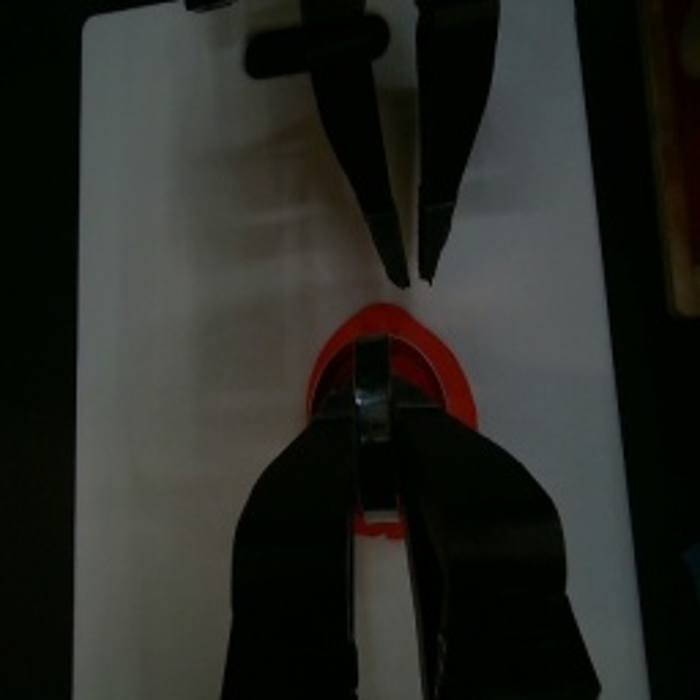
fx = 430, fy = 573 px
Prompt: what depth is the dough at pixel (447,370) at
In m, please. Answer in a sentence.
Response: It's about 0.198 meters away.

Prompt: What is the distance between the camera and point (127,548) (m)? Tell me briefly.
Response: 0.218 meters or so.

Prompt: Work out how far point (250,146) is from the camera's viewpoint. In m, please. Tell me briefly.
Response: 0.233 meters.

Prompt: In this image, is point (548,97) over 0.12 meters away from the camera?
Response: yes

